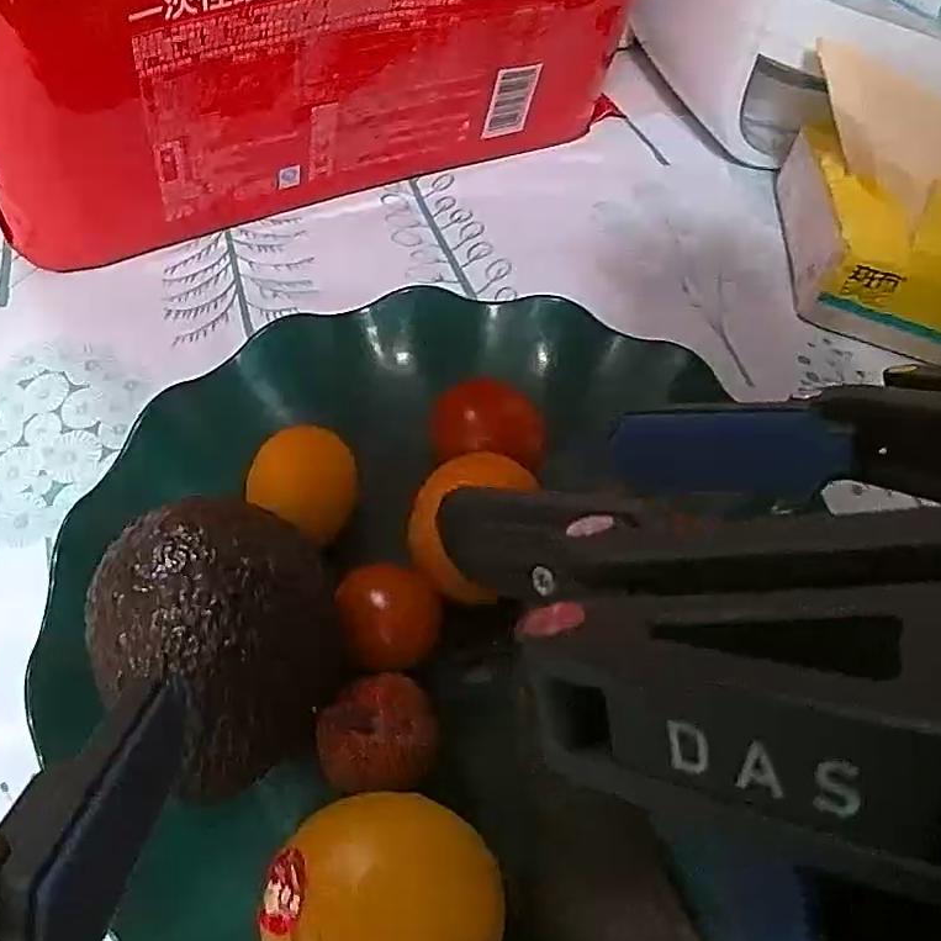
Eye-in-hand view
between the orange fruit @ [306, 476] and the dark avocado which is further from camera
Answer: The orange fruit.
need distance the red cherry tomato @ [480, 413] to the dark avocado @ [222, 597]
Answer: 95 mm.
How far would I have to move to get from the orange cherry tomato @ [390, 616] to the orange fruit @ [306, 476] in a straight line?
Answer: 46 mm.
